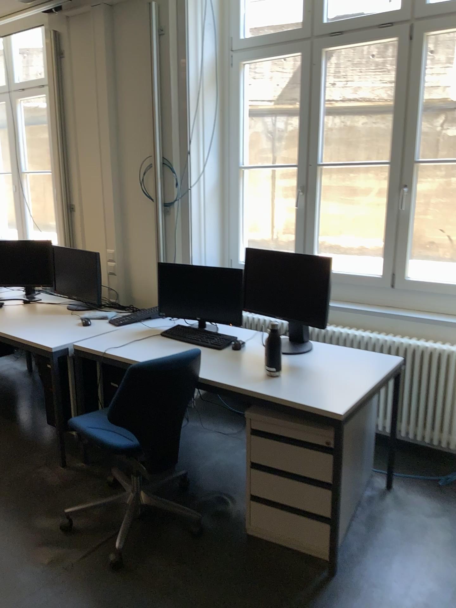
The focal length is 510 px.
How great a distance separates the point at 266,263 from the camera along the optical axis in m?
2.71

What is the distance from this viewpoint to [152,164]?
10.9 ft

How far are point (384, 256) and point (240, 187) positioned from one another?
4.30ft

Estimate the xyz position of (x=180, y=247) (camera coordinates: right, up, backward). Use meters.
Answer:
(-0.33, 0.35, -3.54)

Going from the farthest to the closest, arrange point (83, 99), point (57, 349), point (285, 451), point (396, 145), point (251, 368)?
point (83, 99)
point (396, 145)
point (57, 349)
point (251, 368)
point (285, 451)

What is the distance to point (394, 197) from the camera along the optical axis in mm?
3082

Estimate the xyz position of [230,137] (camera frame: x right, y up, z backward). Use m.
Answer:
(0.03, 1.19, -3.76)

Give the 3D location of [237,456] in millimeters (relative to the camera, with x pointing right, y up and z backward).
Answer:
(62, -939, -2992)

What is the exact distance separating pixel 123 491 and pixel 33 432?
117 cm

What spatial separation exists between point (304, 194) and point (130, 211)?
4.08 ft

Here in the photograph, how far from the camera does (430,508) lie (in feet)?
8.36

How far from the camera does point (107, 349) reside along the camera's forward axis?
2621 millimetres

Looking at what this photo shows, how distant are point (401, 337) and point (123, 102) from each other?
7.95ft

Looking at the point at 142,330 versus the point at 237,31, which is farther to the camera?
the point at 237,31

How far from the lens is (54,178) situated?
3980 mm

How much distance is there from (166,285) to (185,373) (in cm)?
104

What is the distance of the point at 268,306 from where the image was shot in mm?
2744

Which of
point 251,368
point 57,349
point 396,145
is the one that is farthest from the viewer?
point 396,145

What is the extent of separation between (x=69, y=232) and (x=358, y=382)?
8.81 feet

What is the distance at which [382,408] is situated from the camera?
9.08ft

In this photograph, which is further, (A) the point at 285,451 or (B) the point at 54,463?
(B) the point at 54,463

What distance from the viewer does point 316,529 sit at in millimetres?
2193

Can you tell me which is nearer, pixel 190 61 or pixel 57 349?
pixel 57 349
